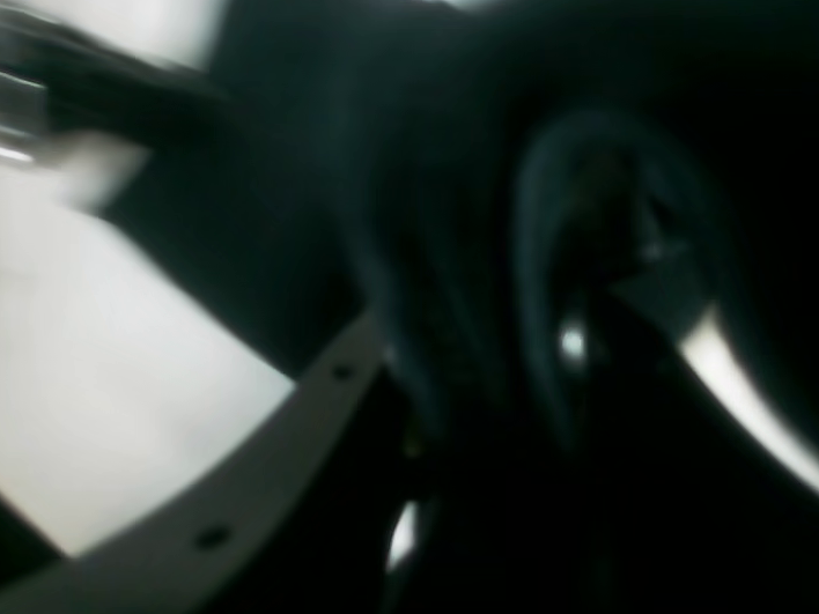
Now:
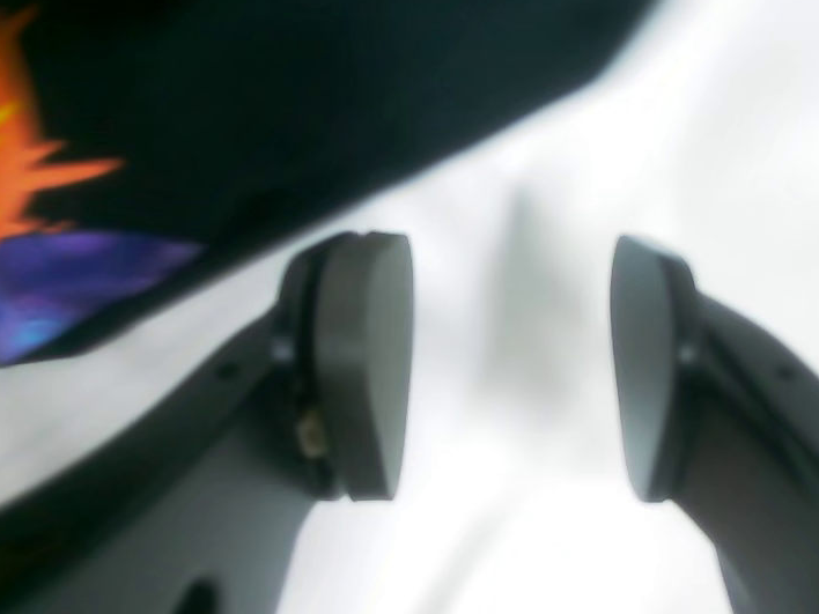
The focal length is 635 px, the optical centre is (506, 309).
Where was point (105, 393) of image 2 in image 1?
[164, 397]
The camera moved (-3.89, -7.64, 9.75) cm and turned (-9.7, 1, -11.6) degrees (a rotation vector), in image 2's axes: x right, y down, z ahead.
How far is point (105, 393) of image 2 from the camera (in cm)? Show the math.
Same point in image 1: (164, 397)
Lens distortion: small
Corrected for the turn = (164, 397) rotated by (9.7, -1, 11.6) degrees = (150, 218)
Disparity in y = 218 - 393 = -175 px
Pixels from centre = 218 - 309 = -91 px
Depth = (focal length * move down - pixels from centre * move ahead) / disparity = (635 * (-7.64) - (-91) * 9.75) / (-175) = (-4851.4 - (-887.25)) / (-175) = -3964.15 / (-175) = 22.7 cm
